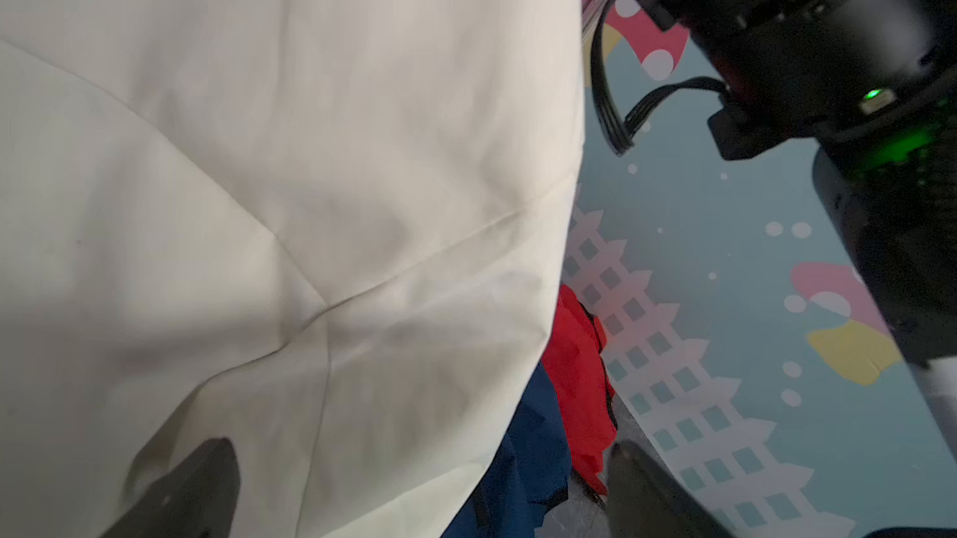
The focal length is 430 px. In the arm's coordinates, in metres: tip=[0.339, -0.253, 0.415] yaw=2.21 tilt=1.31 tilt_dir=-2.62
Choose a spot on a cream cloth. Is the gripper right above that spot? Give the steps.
Cream cloth: at (130, 115)
Going straight down, the gripper lands at: (342, 533)
Offset right in the picture ≈ -0.087 m
Offset up in the picture ≈ 0.064 m
Picture right, in the arm's axes = (cos(yaw), sin(yaw)) = (cos(2.21), sin(2.21)) = (-0.597, 0.803)
Picture up, in the arm's axes = (-sin(yaw), cos(yaw)) = (-0.803, -0.597)
Move = offset right × picture right + offset up × picture up = -0.087 × (-0.597, 0.803) + 0.064 × (-0.803, -0.597) = (0.001, -0.108) m
Target = tip + move = (0.339, -0.253) + (0.001, -0.108) = (0.340, -0.361) m
Length of the move = √(0.001² + (-0.108)²) = 0.108 m
Lined up (within 0.02 m)? 0.108 ≥ 0.02, so no
